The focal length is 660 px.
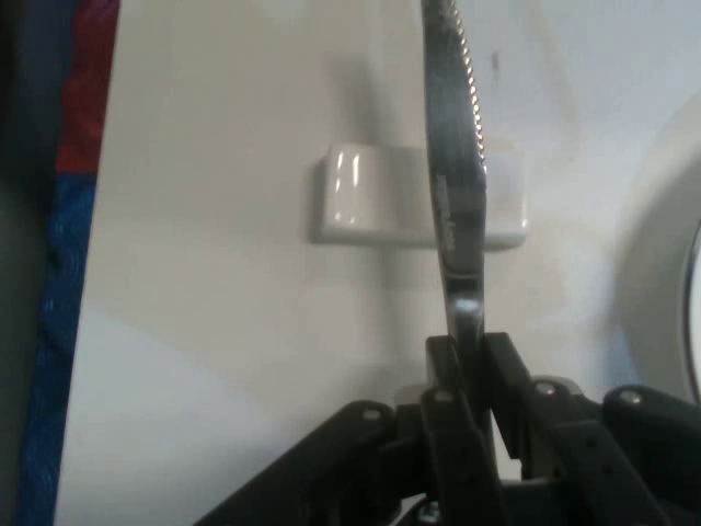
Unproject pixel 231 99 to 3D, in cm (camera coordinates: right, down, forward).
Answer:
(-4.5, -6.1, 25.0)

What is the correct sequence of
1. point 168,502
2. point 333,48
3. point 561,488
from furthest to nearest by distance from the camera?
point 333,48
point 168,502
point 561,488

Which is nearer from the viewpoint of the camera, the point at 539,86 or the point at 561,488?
the point at 561,488

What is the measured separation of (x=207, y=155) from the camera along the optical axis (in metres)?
0.247

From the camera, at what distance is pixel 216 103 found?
0.818 feet

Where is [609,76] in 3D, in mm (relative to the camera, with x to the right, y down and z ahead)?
(96, -69, 249)

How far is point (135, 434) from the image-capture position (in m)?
0.233

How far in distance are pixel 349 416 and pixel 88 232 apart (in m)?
0.350

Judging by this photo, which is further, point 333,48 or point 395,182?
point 333,48

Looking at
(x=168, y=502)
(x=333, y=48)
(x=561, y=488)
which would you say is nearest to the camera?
(x=561, y=488)

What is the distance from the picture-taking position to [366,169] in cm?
23.2

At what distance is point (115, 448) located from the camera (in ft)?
0.762

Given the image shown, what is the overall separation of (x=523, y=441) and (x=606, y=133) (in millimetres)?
150

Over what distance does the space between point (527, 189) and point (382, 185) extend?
50 mm

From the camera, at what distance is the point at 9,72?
484 millimetres

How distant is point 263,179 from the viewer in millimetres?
245

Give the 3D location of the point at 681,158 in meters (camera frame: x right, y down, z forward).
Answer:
(0.121, -0.038, 0.245)

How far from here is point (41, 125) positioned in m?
0.481

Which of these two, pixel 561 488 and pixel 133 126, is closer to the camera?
pixel 561 488

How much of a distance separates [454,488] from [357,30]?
7.72 inches

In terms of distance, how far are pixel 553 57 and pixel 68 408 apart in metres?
0.218

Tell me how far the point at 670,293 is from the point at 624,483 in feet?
0.525

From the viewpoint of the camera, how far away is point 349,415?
13.2 cm
